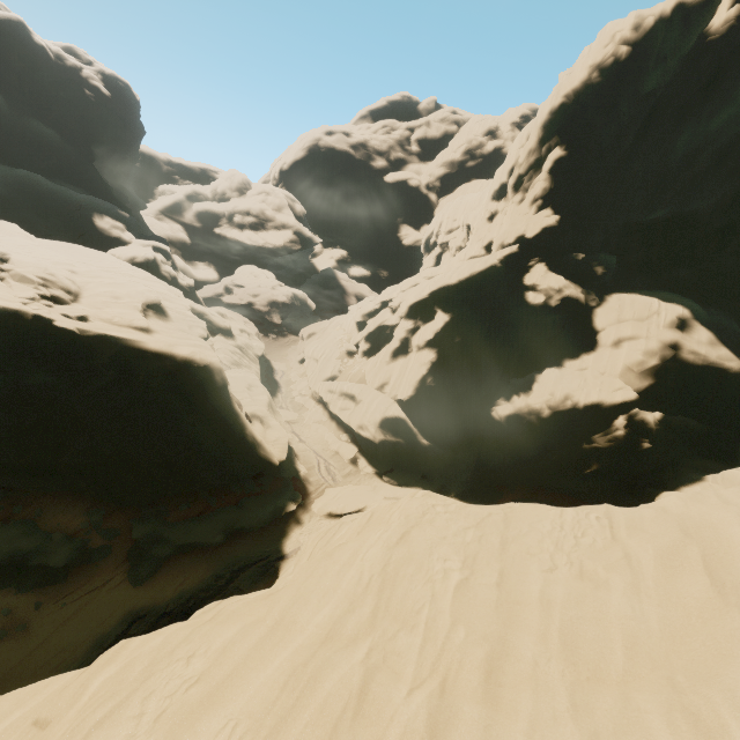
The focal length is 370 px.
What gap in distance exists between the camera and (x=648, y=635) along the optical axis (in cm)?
717

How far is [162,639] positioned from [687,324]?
117ft

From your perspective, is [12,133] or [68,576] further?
[12,133]

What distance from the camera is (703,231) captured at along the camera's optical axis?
34812 mm

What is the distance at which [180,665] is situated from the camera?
8414mm

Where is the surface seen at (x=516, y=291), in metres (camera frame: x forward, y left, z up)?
(32.69, -12.92, 6.90)

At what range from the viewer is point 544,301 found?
31.3 metres

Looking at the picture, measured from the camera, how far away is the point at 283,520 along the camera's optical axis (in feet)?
79.6

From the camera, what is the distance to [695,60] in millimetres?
28328

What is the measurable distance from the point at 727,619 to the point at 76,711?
1311cm

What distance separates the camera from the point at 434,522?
39.3 feet

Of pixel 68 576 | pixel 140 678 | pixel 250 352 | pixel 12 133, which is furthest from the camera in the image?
pixel 12 133

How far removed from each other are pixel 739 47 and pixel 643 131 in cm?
674

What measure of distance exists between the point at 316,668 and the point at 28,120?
2621 inches

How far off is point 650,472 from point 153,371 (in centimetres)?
3378

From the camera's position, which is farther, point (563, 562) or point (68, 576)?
point (68, 576)

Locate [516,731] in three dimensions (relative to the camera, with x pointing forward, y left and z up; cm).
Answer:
(573, -227, -560)

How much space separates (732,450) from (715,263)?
16640mm

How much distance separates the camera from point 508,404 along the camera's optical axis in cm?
2911

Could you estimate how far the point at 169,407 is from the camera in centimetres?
2130

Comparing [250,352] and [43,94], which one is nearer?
[250,352]

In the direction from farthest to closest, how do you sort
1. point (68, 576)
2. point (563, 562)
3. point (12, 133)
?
point (12, 133) > point (68, 576) > point (563, 562)

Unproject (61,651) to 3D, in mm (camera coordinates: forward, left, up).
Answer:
(16375, 13637, -12460)
